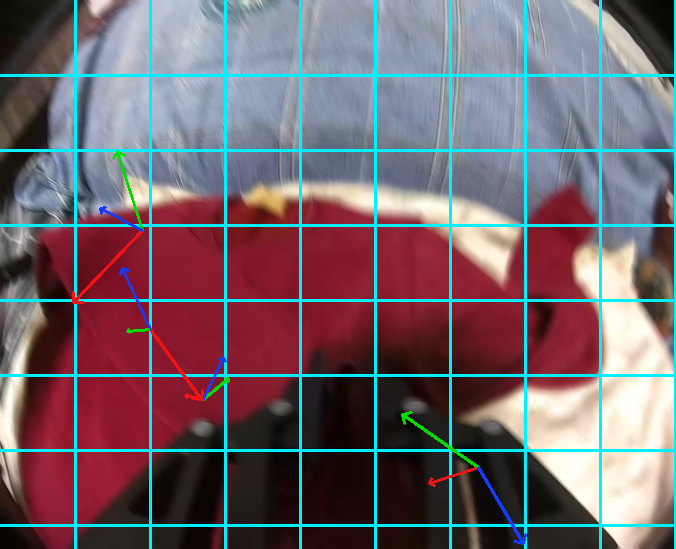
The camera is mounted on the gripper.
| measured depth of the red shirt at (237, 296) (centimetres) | 14.7 |
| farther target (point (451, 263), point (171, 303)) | point (451, 263) |
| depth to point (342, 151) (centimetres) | 24.1 |
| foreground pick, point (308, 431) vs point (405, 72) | point (308, 431) |
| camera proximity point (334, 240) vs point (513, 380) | point (513, 380) |
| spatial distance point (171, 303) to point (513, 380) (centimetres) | 20.8 |
